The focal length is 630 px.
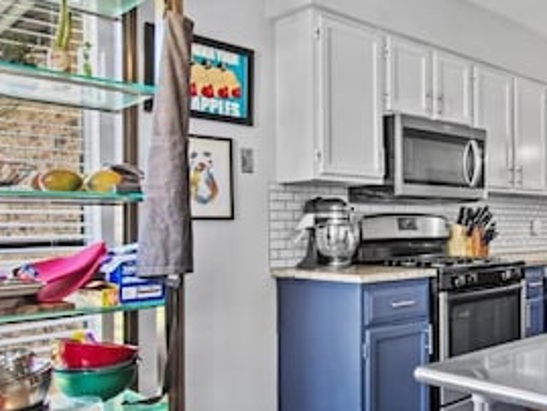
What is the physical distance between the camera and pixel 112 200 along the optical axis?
239 cm

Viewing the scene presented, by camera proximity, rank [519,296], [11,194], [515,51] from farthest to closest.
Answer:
[515,51]
[519,296]
[11,194]

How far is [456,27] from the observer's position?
370 cm

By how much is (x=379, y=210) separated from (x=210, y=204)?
1.12 metres

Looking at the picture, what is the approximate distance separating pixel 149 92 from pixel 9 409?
3.71 feet

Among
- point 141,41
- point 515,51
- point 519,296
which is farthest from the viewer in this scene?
point 515,51

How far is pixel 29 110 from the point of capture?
2599 mm

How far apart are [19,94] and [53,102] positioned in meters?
0.13

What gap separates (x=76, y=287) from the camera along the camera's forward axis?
2.24 m

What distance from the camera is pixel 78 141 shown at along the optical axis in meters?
2.76

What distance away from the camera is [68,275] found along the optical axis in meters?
2.21

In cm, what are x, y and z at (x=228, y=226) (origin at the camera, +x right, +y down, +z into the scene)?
(-19, 10, 310)

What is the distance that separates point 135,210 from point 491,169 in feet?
7.95

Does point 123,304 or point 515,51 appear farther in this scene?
point 515,51

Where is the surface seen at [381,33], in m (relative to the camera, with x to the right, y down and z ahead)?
(0.59, -0.93, 3.33)

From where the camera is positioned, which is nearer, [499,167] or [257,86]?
[257,86]

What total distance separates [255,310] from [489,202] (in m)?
2.12

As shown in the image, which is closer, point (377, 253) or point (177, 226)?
point (177, 226)

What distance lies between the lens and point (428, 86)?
3.55 meters

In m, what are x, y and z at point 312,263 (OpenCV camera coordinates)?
(0.22, 0.30, 3.30)

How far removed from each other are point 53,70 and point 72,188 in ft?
1.31

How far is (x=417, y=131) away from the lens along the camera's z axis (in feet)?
11.3

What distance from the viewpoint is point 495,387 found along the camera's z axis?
1.28 metres
